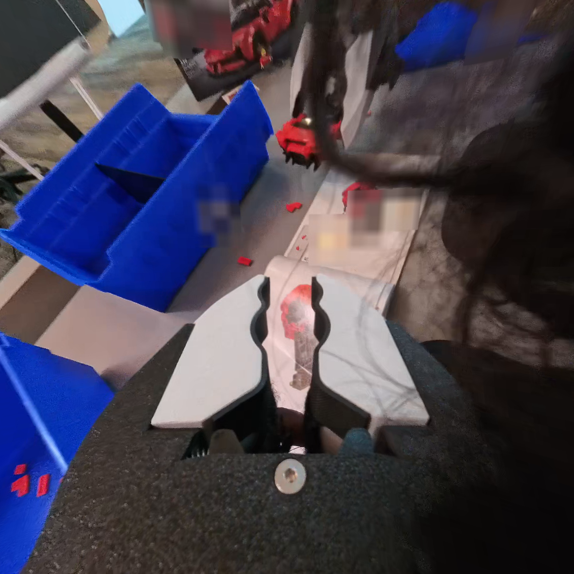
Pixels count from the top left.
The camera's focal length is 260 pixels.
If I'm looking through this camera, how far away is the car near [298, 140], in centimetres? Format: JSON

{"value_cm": 28.8}

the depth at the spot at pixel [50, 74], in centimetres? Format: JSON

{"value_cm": 35.4}

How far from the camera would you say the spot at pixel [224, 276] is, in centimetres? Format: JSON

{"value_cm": 31.8}

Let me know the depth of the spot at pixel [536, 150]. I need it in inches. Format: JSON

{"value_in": 6.7}

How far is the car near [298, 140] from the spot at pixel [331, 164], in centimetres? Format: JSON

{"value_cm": 7.1}

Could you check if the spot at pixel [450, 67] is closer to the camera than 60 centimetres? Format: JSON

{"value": true}

